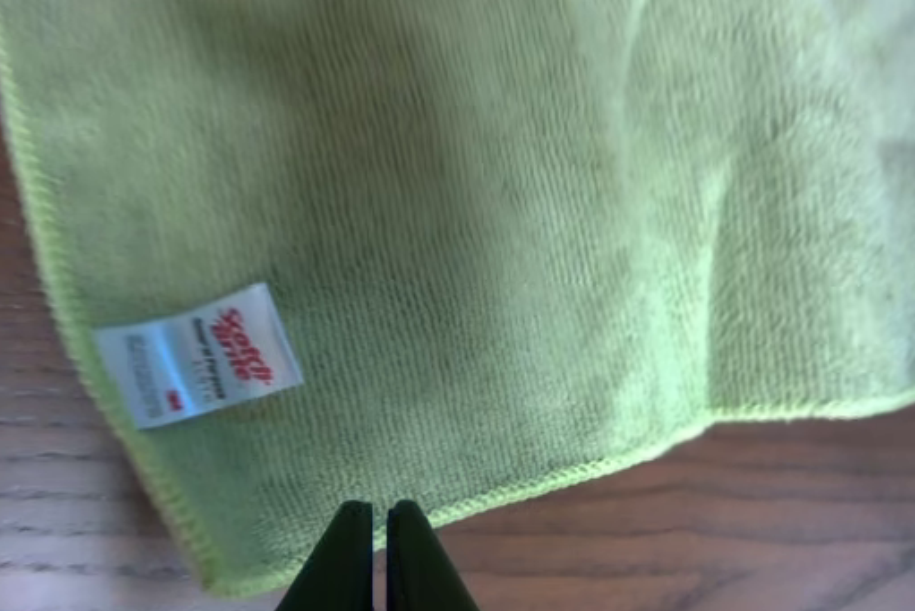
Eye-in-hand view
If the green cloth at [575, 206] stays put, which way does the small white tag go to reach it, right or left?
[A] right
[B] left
A
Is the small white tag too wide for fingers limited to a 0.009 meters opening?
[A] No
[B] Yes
B
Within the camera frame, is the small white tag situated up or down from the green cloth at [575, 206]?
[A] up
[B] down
B
